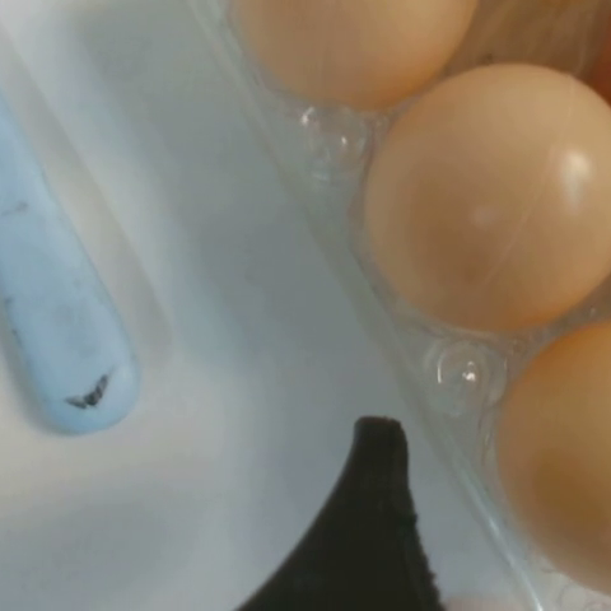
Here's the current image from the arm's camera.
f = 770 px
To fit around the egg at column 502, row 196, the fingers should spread 4.6cm.
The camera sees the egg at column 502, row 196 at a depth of 12.1cm.
